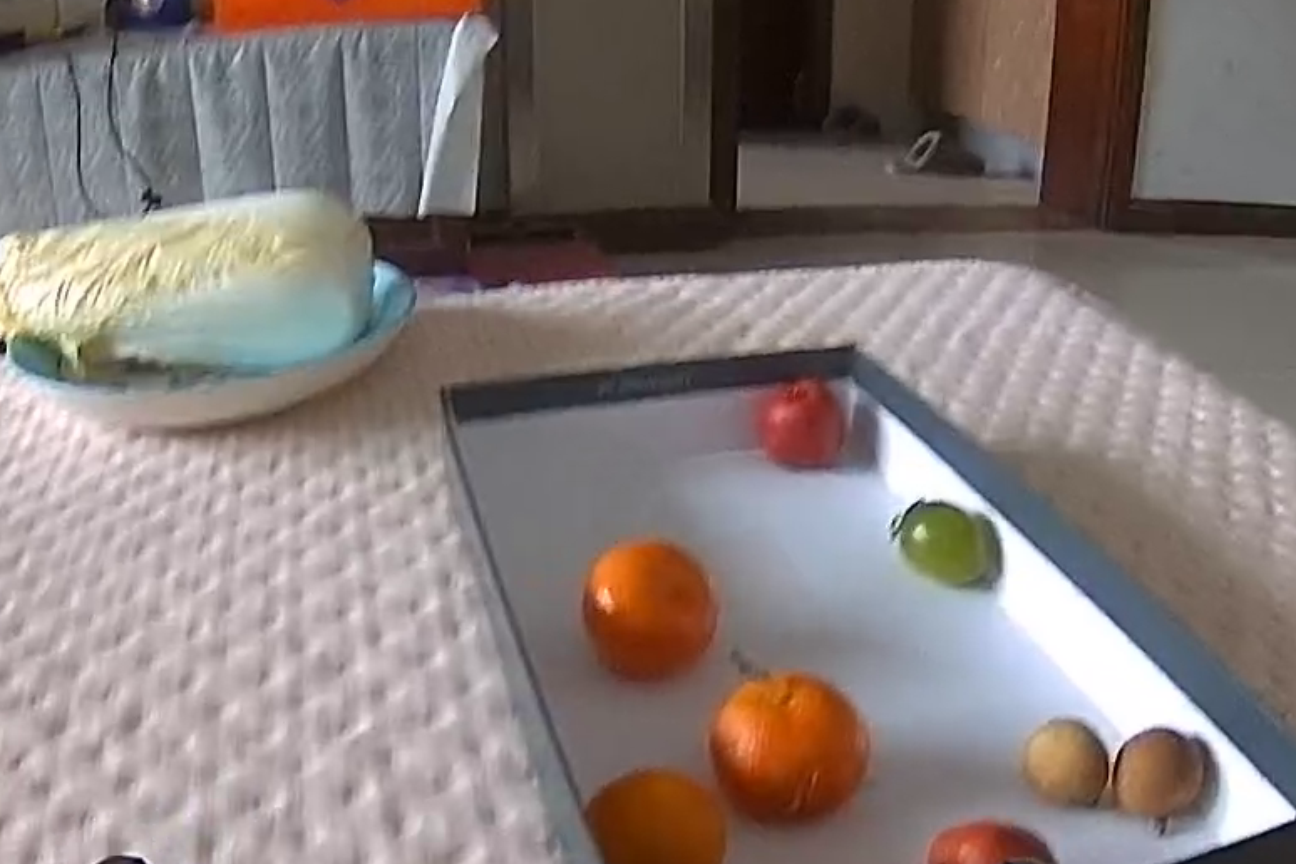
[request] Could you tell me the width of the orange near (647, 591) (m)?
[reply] 0.038 metres
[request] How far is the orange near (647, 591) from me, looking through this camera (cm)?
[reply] 35.1 centimetres
